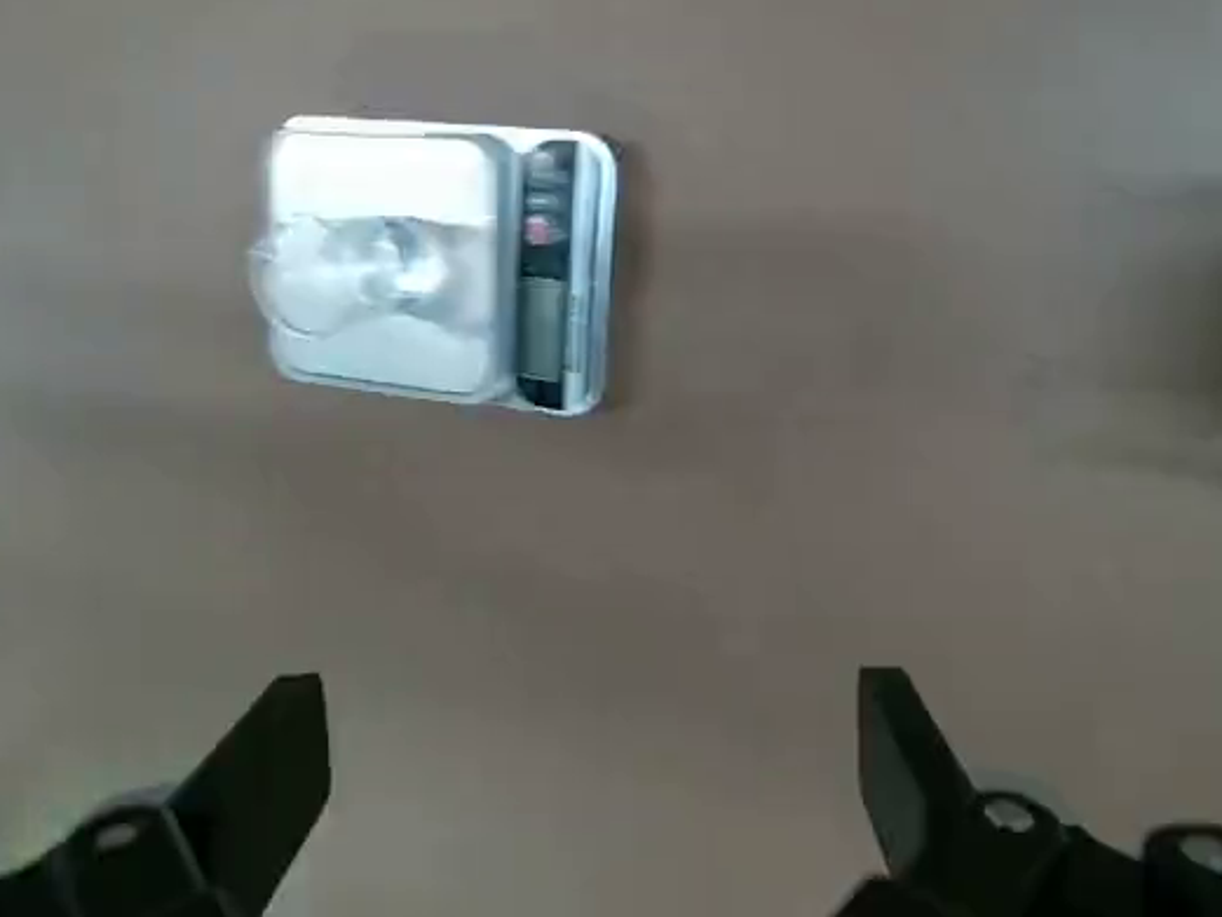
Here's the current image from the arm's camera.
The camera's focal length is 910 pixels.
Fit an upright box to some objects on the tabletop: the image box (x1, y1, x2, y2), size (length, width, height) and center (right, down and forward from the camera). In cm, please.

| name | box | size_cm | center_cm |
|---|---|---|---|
| white digital scale | [251, 117, 617, 415] | [20.9, 14.4, 3.8] | [-9.6, -10.7, 49.0] |

